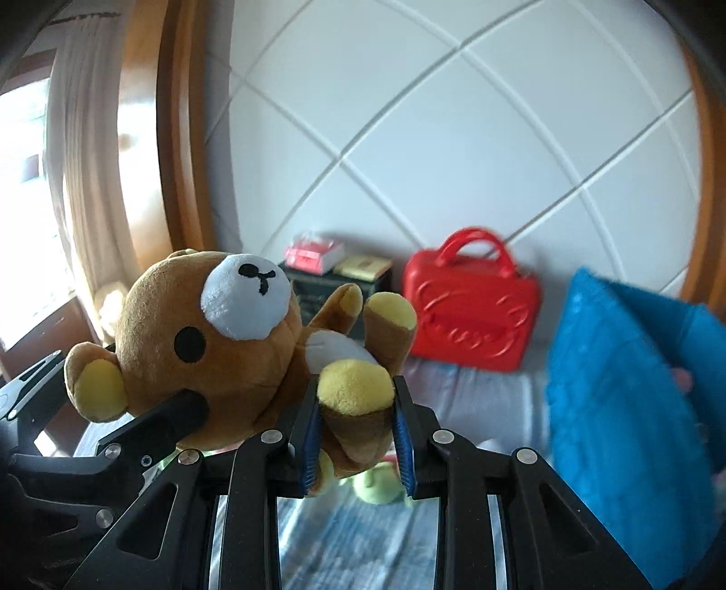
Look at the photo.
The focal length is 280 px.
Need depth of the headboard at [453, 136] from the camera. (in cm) 51.4
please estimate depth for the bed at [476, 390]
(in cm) 53.3
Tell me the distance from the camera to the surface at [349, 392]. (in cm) 9.4
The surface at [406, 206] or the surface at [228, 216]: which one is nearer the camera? surface at [406, 206]
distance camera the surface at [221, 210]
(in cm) 79.9
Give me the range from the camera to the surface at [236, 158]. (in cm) 69.4
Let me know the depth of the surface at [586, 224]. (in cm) 48.5
